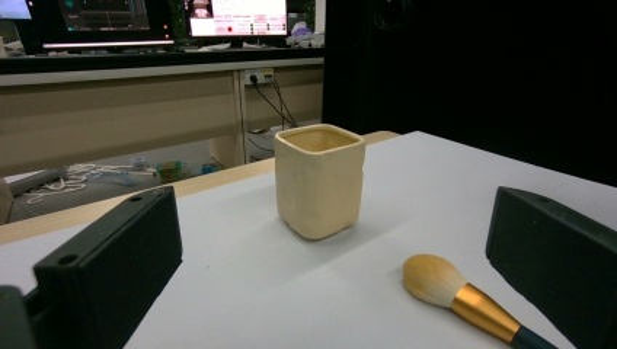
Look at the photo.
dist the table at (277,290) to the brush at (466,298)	16 centimetres
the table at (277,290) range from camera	29 centimetres
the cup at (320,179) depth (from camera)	32 centimetres
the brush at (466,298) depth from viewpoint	26 centimetres
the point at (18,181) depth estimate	183 centimetres
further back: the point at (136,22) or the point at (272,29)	The point at (272,29)
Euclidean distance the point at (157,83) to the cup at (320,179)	146 centimetres
